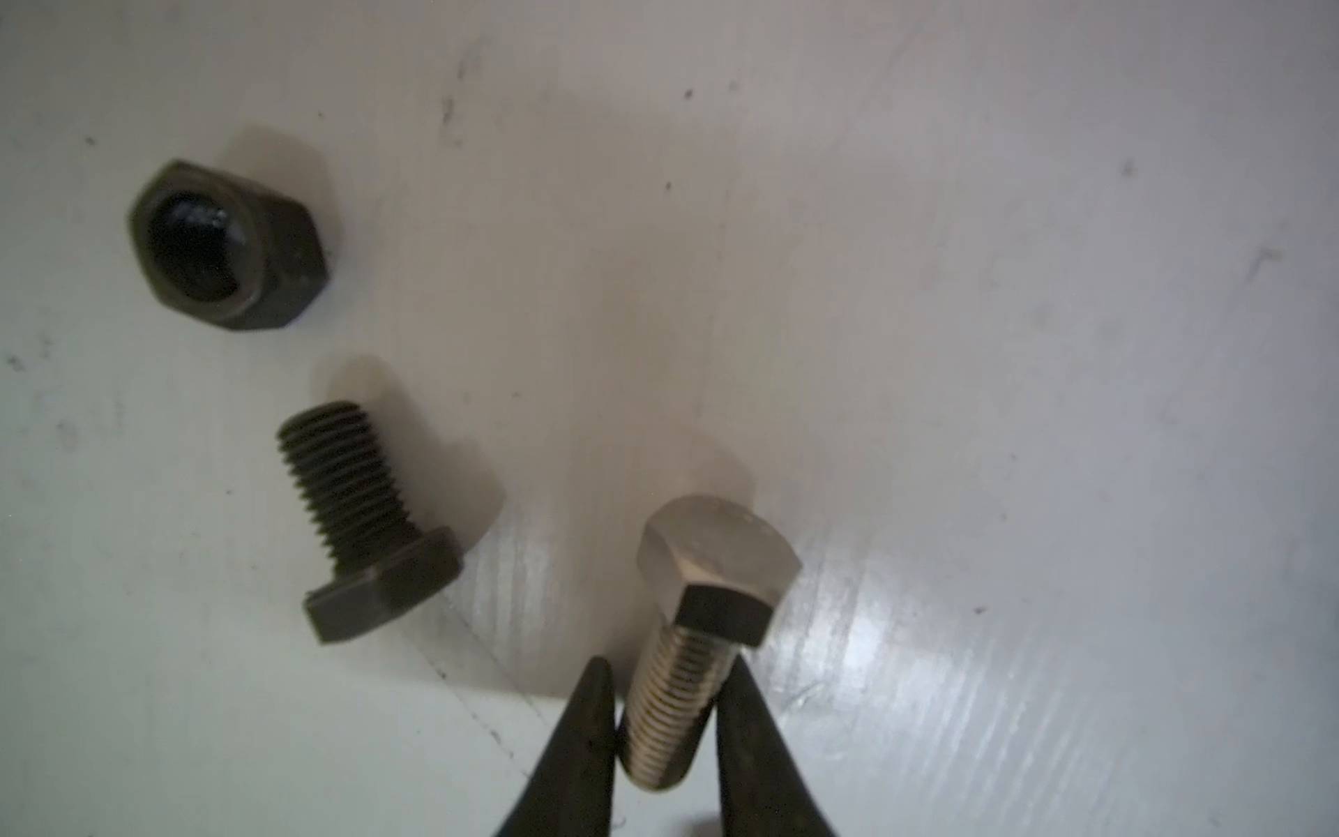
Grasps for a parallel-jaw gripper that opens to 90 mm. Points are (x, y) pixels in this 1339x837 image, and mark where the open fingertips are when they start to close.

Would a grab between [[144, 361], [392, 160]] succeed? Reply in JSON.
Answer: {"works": true}

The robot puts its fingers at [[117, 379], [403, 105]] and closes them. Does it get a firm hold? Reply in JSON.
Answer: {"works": true}

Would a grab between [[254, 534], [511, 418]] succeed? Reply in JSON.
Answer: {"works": true}

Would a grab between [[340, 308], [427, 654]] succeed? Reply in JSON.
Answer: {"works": true}

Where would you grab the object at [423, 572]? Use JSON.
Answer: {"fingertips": [[287, 527], [498, 449]]}

